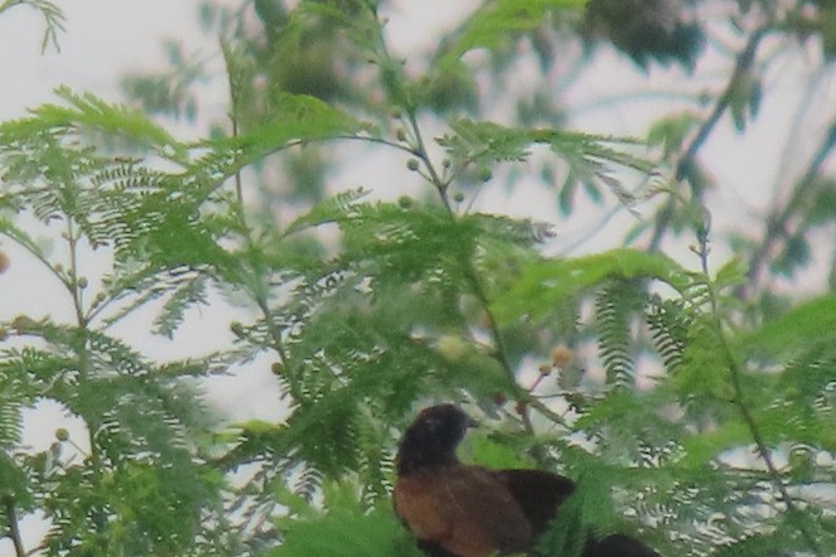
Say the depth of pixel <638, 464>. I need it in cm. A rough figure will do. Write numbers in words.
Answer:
two hundred eighty-four centimetres
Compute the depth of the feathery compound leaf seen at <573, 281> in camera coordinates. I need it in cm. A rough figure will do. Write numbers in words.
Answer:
two hundred sixty-five centimetres
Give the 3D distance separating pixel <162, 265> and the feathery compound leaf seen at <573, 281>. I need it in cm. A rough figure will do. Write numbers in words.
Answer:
fifty-three centimetres
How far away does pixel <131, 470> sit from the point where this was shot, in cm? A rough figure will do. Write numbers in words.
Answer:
three hundred three centimetres
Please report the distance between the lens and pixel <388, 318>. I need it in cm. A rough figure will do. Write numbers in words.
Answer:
two hundred ninety-seven centimetres
